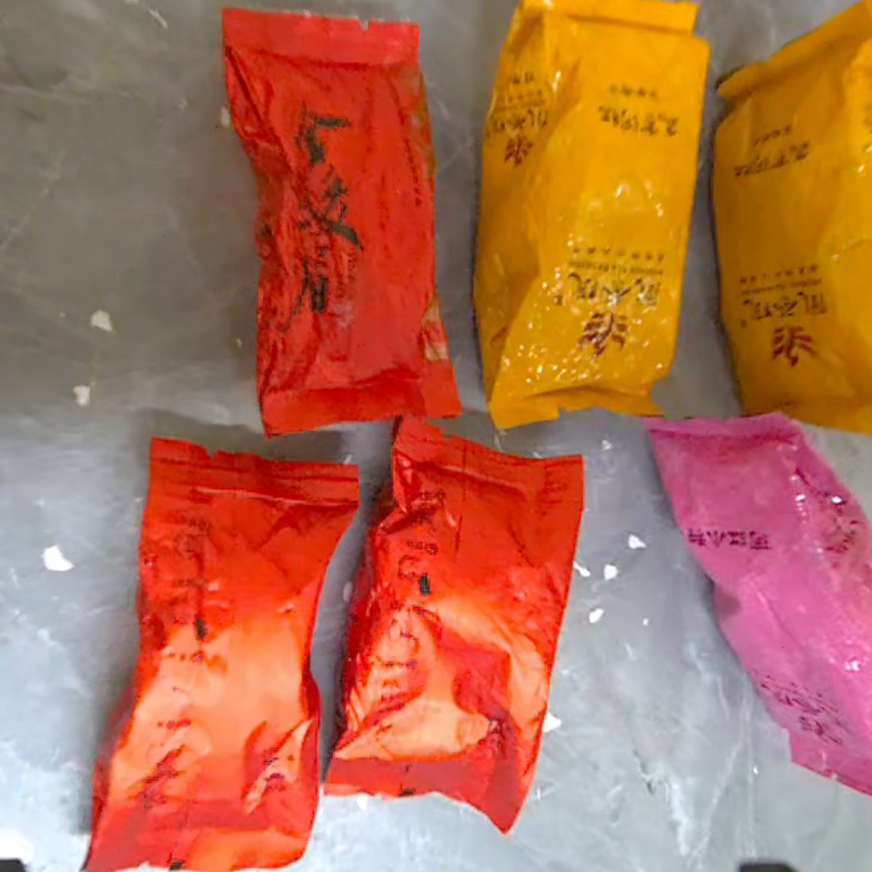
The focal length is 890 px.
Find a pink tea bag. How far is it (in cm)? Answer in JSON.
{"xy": [767, 513], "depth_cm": 24.6}
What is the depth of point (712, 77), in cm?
30.2
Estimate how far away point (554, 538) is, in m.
0.235
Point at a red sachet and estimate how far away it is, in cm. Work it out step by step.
Pixel: (325, 93)
Edge pixels: (319, 17), (361, 420)
Size in pixels = sqrt((361 - 319)**2 + (420 - 17)**2) = 405 px
Real size ~ 9.8 cm
Distance from the camera = focal length * real size / size in pixels = 890 * 9.8 / 405 = 21.5 cm
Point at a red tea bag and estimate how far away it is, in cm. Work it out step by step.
Pixel: (476, 536)
Edge pixels: (359, 603), (555, 647)
Size in pixels = sqrt((555 - 359)**2 + (647 - 603)**2) = 201 px
Real size ~ 5.1 cm
Distance from the camera = focal length * real size / size in pixels = 890 * 5.1 / 201 = 22.6 cm
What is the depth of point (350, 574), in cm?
25.1
